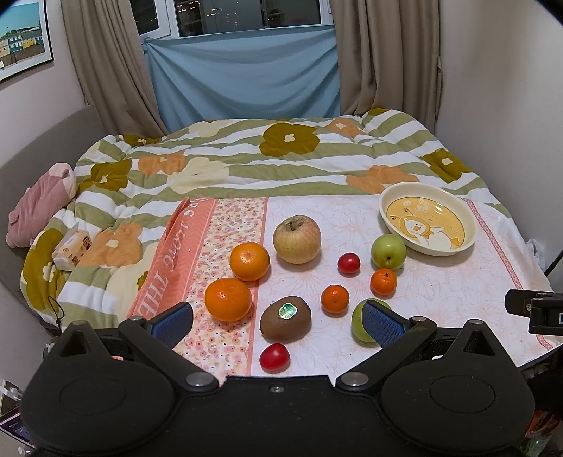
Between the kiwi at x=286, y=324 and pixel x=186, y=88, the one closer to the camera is the kiwi at x=286, y=324.
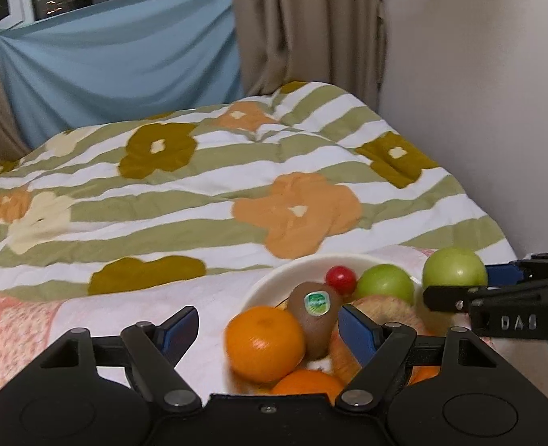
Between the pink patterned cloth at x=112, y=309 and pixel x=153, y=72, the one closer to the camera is the pink patterned cloth at x=112, y=309.
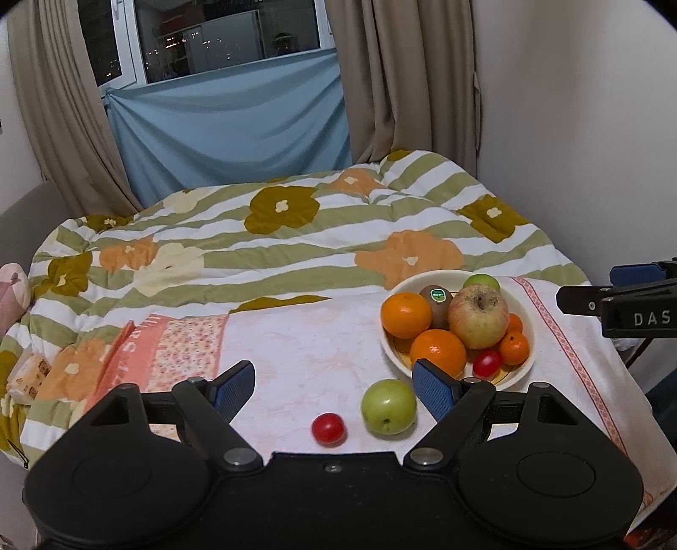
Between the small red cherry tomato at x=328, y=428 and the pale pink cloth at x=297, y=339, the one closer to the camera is the small red cherry tomato.
